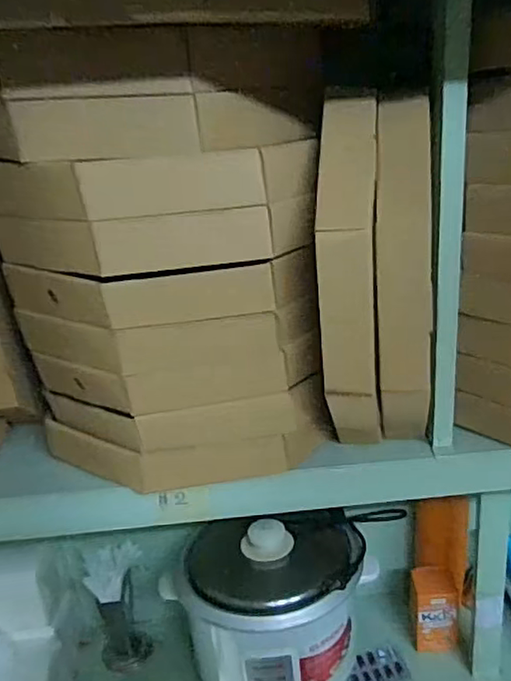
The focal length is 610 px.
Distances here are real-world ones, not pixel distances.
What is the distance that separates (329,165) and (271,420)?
0.216m

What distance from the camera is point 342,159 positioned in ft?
1.530

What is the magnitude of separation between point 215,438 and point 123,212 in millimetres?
199

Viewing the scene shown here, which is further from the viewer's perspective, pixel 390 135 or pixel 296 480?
pixel 296 480

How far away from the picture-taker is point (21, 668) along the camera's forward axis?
0.828 m

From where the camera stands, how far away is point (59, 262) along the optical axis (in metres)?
0.507

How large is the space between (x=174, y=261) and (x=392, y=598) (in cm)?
67.6

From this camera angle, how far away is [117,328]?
1.635ft

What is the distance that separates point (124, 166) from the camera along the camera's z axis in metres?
0.464

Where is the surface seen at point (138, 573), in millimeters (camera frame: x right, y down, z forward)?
(-181, 364, 947)

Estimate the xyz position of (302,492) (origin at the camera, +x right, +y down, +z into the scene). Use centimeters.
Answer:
(4.6, 15.0, 59.2)

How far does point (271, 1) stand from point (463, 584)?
753mm

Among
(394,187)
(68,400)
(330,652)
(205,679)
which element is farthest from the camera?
(205,679)

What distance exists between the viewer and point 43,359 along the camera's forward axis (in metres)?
0.588

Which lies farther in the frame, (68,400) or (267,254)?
(68,400)

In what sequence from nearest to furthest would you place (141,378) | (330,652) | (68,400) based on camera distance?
(141,378) < (68,400) < (330,652)

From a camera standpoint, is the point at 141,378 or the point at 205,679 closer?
the point at 141,378

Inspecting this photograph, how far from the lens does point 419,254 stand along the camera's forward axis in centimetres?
48.1

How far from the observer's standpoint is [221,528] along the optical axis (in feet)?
2.638

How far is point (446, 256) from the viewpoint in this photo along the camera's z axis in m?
0.503

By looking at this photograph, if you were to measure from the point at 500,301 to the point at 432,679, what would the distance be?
595 mm

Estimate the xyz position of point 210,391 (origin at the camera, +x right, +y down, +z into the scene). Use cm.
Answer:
(-3.7, 4.5, 52.9)

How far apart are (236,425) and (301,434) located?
0.059 metres
